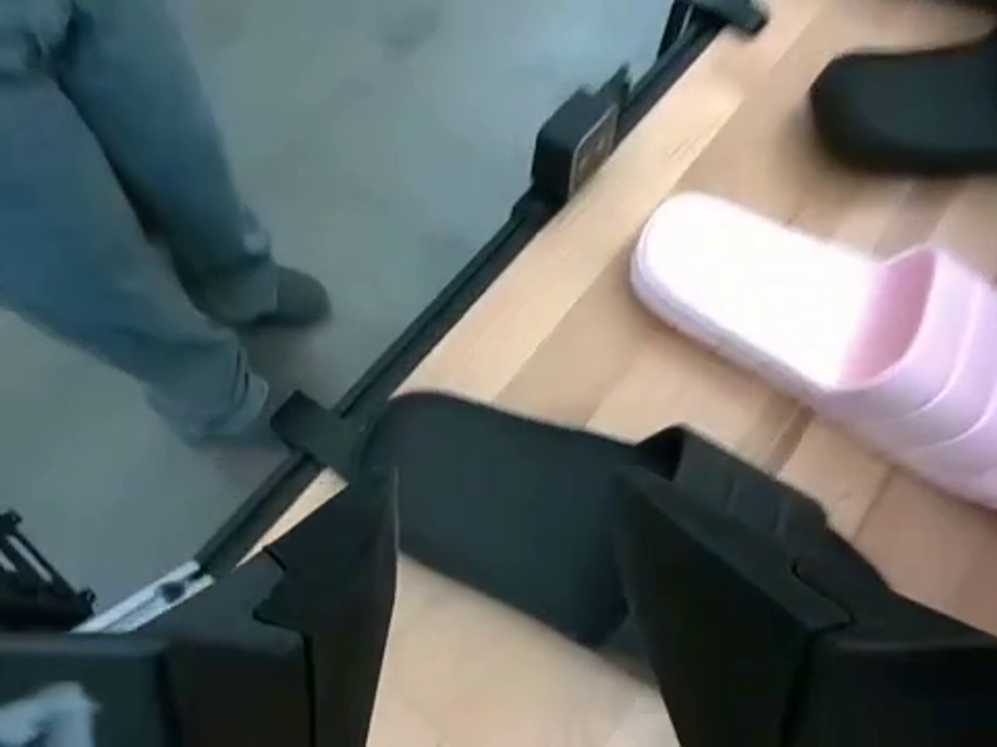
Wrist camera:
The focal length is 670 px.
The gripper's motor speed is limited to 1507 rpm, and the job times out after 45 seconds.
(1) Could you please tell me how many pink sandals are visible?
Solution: One
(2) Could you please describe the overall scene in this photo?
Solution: A robot gripper's dark jaws reach over a light wooden tabletop where slide sandals are laid out, some black and one pink. A black rail with clamps or fittings runs along the table's edge. Beyond it, a person in blue jeans and dark shoes stands on a grey floor.
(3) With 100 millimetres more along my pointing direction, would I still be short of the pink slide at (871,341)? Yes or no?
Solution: yes
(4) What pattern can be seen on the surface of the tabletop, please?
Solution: Wood planks with visible grain
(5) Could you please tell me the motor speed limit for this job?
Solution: 1507 rpm
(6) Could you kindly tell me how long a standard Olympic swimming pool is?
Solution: 50 metres
